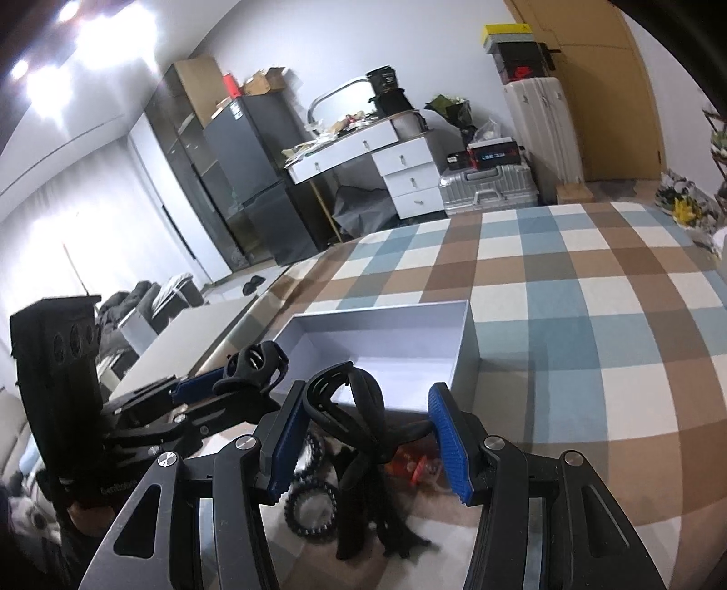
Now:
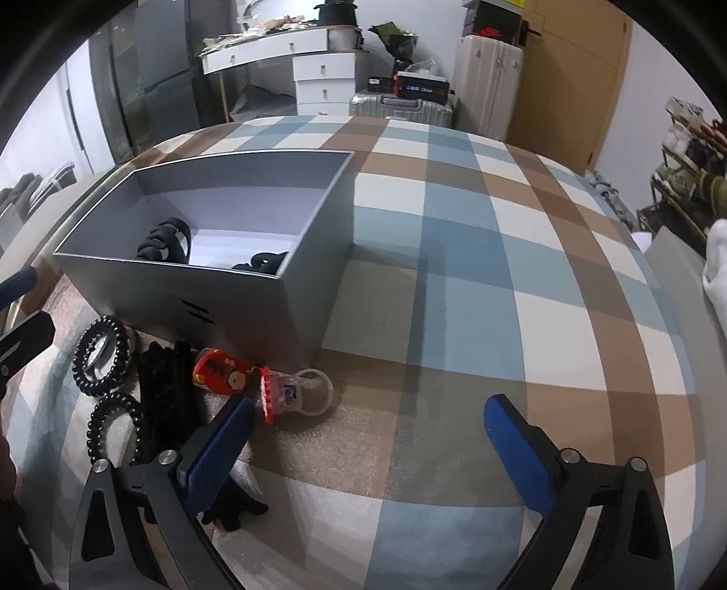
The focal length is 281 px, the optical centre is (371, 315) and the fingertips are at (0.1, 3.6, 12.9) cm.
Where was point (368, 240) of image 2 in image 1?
[491, 353]
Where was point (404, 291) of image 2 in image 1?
[520, 389]
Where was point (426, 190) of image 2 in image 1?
[527, 291]
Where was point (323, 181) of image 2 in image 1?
[457, 322]
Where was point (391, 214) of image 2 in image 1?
[505, 324]
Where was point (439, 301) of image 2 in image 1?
[544, 392]
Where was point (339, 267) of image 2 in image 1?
[474, 380]
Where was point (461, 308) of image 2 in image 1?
[561, 394]
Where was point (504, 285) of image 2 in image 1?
[593, 366]
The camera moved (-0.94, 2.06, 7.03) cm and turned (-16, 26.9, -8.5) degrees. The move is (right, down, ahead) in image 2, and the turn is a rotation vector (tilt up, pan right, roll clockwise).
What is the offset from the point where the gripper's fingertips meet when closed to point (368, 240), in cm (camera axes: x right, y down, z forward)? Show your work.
In image 1: (491, 353)
Lens distortion: too large to triangulate
Depth by eye ≈ 18.1 cm
Right of the camera = (x - centre x) × depth / focal length = (368 - 371) × 18.1 / 281 = -0.2 cm
Down from the camera = (y - centre y) × depth / focal length = (240 - 315) × 18.1 / 281 = -4.8 cm
Offset = (right, down, depth) - fingertips = (-0.2, -4.8, 18.1) - (0.1, 3.6, 12.9) = (-0.3, -8.4, 5.2) cm
Would the fingertips close on that exact spot? no
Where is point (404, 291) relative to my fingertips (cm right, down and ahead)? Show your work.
In image 1: (520, 389)
Lens distortion: too large to triangulate
Depth by eye ≈ 15.6 cm
Right of the camera = (x - centre x) × depth / focal length = (404 - 371) × 15.6 / 281 = 1.8 cm
Down from the camera = (y - centre y) × depth / focal length = (291 - 315) × 15.6 / 281 = -1.3 cm
Offset = (right, down, depth) - fingertips = (1.8, -1.3, 15.6) - (0.1, 3.6, 12.9) = (1.7, -4.9, 2.7) cm
Would the fingertips close on that exact spot? no
